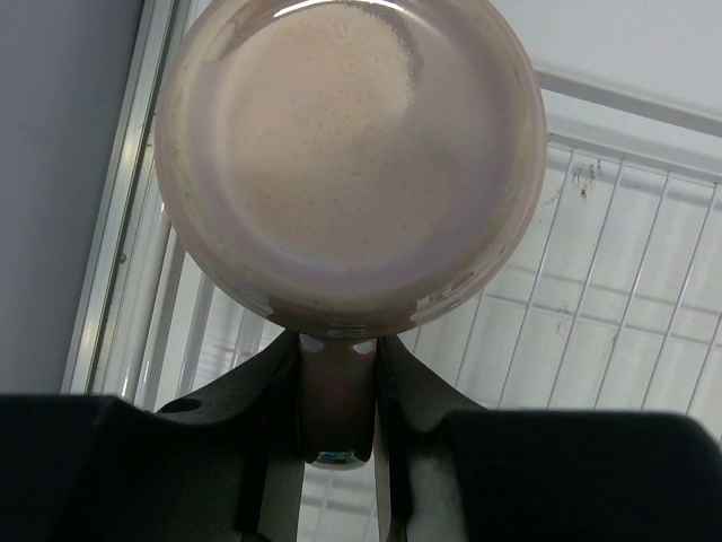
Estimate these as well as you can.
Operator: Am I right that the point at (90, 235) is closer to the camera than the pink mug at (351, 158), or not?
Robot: no
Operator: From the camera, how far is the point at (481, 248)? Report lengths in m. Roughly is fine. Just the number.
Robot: 0.09
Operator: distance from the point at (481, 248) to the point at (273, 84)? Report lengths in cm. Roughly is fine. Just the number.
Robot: 5
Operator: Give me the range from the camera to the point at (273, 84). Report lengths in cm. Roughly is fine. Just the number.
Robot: 8
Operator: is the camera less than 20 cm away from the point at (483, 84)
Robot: yes
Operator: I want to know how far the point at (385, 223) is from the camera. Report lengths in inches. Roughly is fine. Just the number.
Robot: 3
